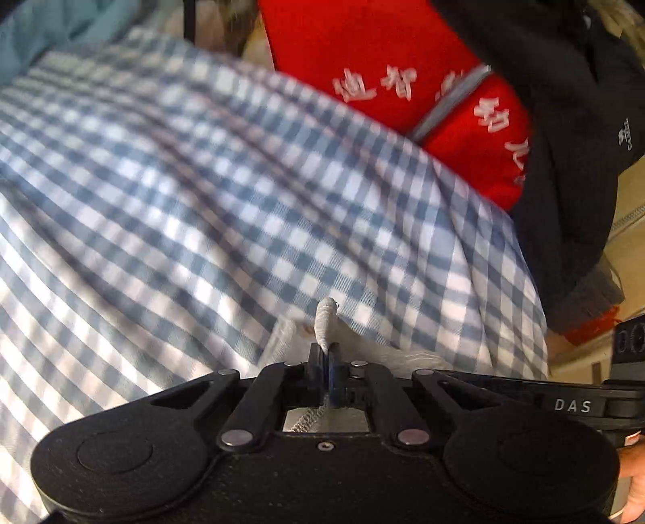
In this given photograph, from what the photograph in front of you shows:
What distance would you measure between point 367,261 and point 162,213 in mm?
180

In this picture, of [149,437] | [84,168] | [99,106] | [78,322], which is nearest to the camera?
[149,437]

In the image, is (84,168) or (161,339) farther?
(84,168)

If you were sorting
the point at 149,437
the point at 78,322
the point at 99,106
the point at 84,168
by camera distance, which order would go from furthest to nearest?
1. the point at 99,106
2. the point at 84,168
3. the point at 78,322
4. the point at 149,437

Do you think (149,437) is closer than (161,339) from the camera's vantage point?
Yes

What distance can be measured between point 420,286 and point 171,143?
0.278m

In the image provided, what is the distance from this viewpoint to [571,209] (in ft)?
0.826

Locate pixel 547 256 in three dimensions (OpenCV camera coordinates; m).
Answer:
(0.296, -0.030, 0.324)

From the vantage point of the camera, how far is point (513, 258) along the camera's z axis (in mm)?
360

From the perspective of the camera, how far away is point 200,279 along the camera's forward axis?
0.659ft

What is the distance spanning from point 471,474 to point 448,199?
352 mm

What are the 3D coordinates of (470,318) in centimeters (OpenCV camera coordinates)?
(14.3, 3.9, 27.3)

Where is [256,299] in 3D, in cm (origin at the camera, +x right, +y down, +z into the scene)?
(-5.0, 1.4, 21.2)

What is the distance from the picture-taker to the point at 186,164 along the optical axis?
241mm

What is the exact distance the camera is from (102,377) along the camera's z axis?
0.489 ft

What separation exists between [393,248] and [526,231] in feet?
0.746

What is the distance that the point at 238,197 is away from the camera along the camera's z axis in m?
0.248

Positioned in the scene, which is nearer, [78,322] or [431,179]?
[78,322]

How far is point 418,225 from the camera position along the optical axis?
311 mm

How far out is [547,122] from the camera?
8.17 inches

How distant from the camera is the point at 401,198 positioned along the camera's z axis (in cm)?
32.1

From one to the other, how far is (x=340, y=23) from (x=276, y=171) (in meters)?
0.195
